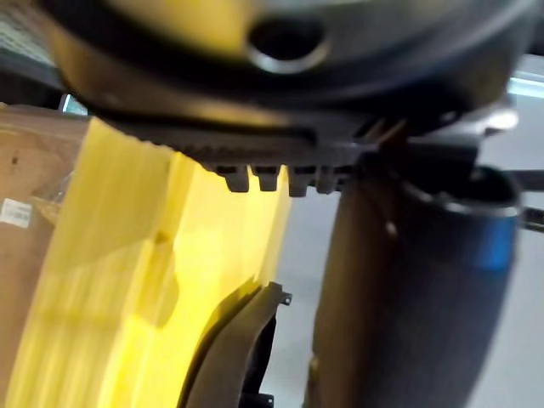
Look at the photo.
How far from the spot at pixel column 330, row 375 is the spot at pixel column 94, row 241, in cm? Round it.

Roughly 10 cm in a straight line.

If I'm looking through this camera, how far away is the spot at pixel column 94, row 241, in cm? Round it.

Looks like 11 cm.

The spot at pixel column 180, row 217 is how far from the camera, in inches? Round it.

Its depth is about 5 in.

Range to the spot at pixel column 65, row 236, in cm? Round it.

The spot at pixel column 65, row 236 sits about 11 cm away.

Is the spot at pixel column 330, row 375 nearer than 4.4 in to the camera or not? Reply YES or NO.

YES

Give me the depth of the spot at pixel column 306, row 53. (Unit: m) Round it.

The depth is 0.04 m.

